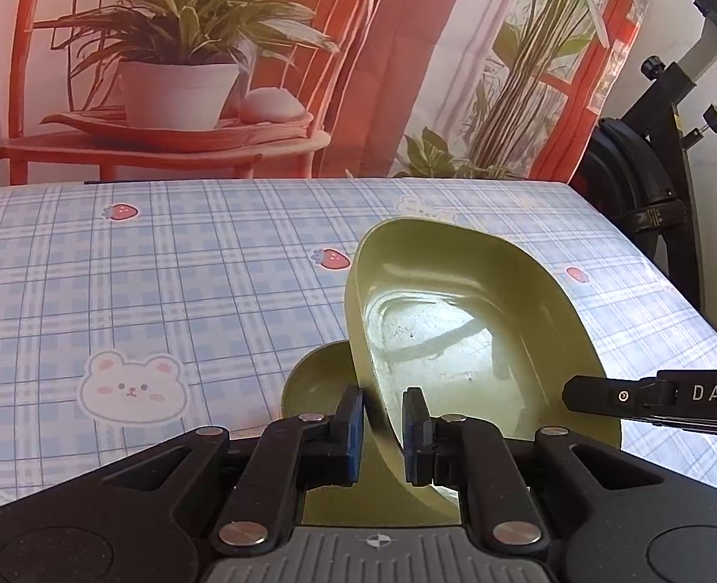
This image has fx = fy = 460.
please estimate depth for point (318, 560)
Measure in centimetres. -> The depth is 5.5 centimetres.
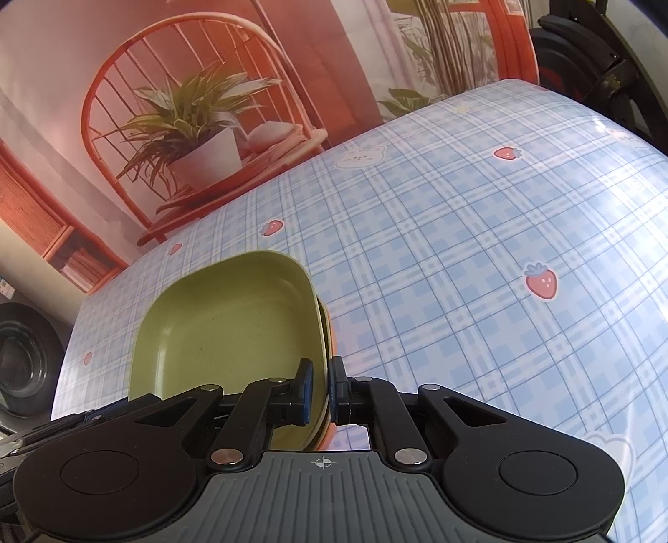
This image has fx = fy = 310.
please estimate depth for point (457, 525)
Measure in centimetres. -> The depth is 3.7 centimetres.
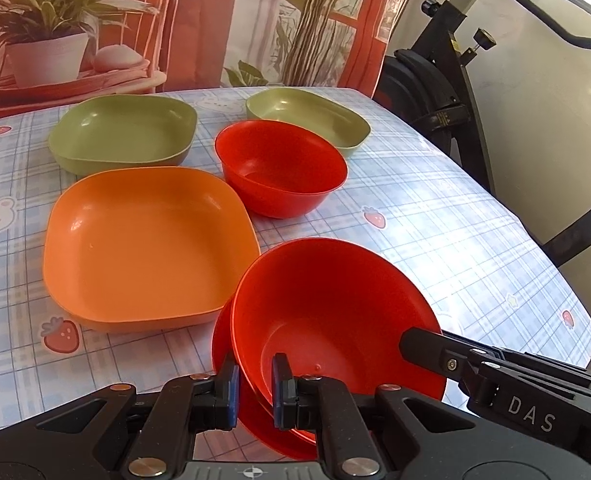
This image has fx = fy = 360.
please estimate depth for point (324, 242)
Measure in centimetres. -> The depth is 19.5 centimetres.
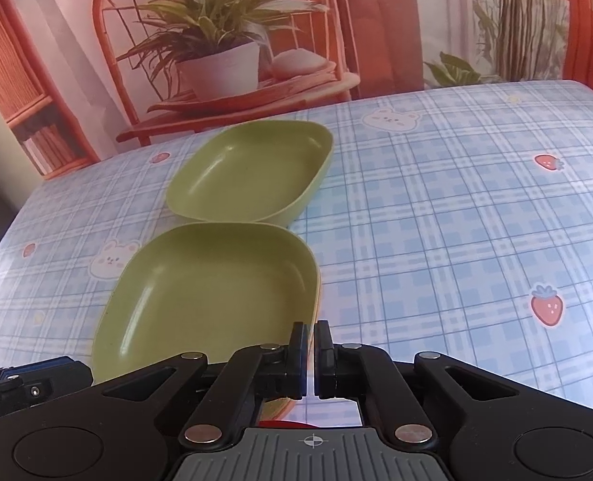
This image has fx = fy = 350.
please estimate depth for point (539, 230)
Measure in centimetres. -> The depth is 22.9 centimetres.
